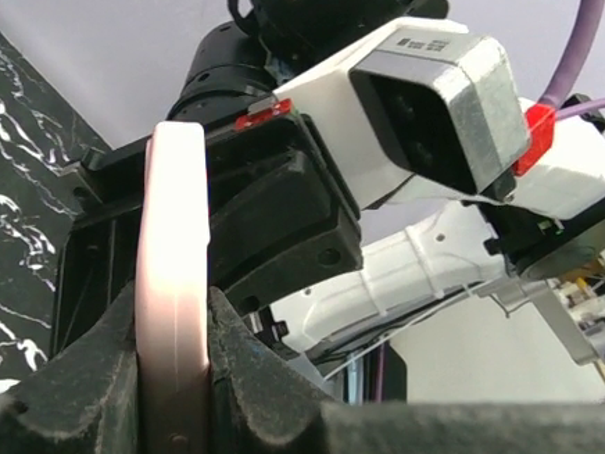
<question>distance from camera to point (337, 289)? Use metres. Answer in JSON.</question>
<answer>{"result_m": 0.55}</answer>
<question>Find the real distance, not the image one, between point (25, 11) and point (509, 392). Use metres. Answer in JSON.</question>
<answer>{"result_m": 2.72}</answer>
<question>From where the camera is, is point (163, 304) the more distant one compared to point (70, 90)? Answer in JSON.</question>
<answer>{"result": false}</answer>
<question>distance from camera to point (35, 111)? Use metres. Answer in JSON.</question>
<answer>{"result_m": 0.64}</answer>
<question>Under 1m from the camera, point (25, 11)? Answer in JSON.</question>
<answer>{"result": true}</answer>
